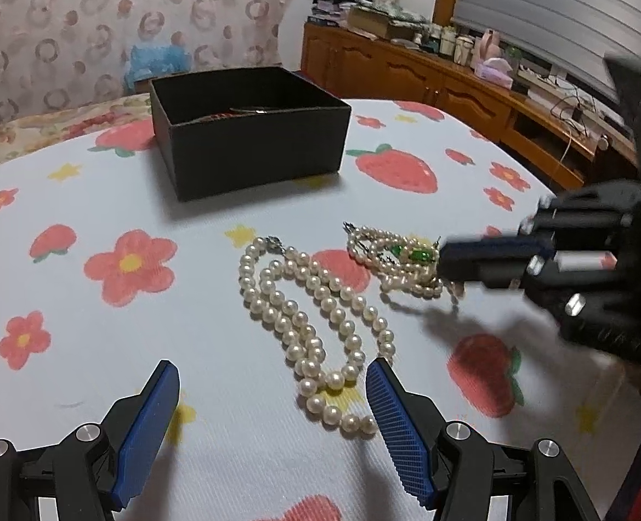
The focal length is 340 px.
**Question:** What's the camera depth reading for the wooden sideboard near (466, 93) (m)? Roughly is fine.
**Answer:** 1.2

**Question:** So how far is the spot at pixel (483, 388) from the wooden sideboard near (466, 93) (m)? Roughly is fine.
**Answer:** 1.4

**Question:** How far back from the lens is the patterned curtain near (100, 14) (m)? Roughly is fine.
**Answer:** 1.2

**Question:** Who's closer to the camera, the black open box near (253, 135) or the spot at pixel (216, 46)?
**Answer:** black open box near (253, 135)

